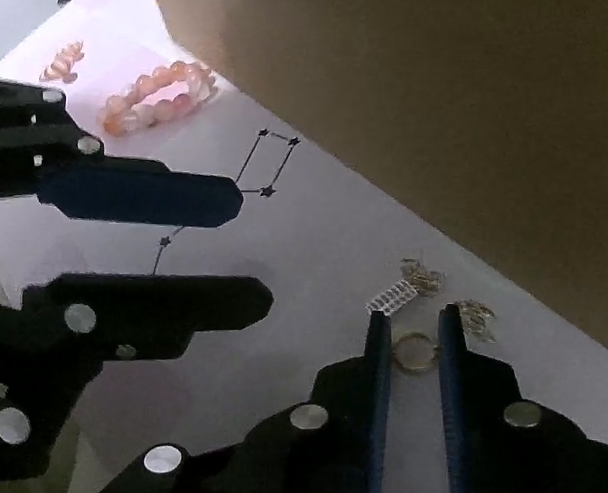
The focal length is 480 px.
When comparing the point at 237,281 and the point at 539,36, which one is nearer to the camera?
the point at 539,36

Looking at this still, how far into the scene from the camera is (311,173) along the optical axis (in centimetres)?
17.4

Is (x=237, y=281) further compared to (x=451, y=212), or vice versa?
(x=451, y=212)

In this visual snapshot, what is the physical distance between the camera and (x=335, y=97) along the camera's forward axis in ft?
0.466

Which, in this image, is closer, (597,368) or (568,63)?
(568,63)

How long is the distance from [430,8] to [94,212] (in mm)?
98

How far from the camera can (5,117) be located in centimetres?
12.2

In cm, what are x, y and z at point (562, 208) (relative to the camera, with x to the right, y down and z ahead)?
(5.6, -0.8, 9.3)

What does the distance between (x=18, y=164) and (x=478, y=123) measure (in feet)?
0.385

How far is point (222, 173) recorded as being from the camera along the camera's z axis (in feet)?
0.601

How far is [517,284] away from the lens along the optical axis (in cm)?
13.1

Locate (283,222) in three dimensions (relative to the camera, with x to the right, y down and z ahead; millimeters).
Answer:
(-7, -8, 164)

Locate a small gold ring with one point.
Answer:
(414, 349)

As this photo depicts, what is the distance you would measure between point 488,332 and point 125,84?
0.724ft

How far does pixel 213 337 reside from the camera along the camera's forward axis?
0.145m

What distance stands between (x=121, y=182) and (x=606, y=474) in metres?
0.125

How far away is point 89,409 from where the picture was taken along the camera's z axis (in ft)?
0.462

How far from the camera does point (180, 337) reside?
104 millimetres
